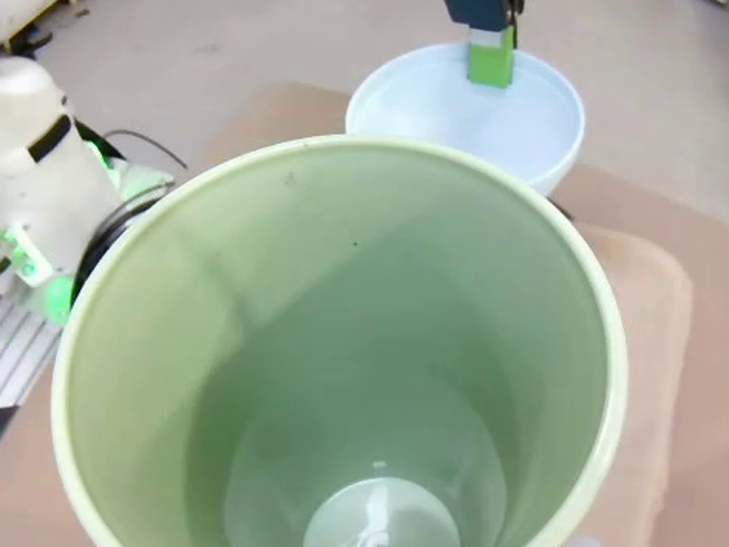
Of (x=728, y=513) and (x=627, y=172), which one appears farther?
(x=627, y=172)

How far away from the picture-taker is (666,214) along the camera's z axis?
0.474 m

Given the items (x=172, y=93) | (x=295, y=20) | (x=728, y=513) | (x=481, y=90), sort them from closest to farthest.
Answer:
(x=481, y=90) → (x=728, y=513) → (x=172, y=93) → (x=295, y=20)

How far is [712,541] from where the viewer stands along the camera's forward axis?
0.306 meters

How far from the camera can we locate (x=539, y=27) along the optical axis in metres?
2.218

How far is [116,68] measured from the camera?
2.078 metres

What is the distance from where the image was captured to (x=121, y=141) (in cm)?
180.0

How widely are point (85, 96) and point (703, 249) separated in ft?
7.235

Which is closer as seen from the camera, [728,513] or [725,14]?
[728,513]

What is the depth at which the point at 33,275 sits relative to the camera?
0.576m

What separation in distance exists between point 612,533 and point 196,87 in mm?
2029

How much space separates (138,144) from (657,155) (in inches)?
71.04

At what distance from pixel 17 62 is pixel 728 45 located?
3.068 metres

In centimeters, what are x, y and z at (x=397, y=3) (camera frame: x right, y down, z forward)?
(14.8, -119.9, 229.4)

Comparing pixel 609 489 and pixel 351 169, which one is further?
pixel 609 489

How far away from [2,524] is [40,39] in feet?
8.897

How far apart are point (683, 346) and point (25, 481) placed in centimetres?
51.1

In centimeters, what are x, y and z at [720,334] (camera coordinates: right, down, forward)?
(29.7, 4.4, 40.1)

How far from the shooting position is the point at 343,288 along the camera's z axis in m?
0.137

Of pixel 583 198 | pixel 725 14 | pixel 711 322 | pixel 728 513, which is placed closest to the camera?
pixel 728 513

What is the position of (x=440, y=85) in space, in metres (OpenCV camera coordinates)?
(0.040, -0.098, 0.281)

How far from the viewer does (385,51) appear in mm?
2072

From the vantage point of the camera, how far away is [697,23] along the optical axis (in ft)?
7.918
